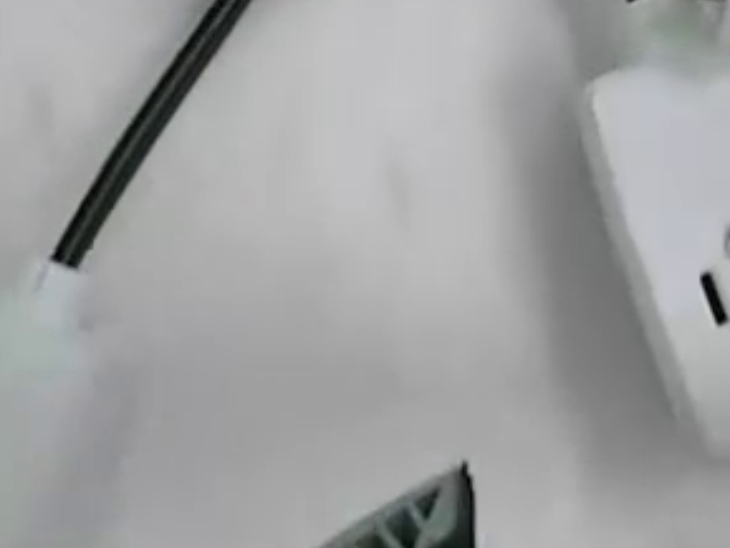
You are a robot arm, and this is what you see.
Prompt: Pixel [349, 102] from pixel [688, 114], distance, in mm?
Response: Around 47 millimeters.

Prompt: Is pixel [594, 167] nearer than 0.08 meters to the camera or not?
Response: No.

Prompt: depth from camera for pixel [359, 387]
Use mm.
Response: Its depth is about 159 millimeters.

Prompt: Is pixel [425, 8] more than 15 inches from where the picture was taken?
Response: No.

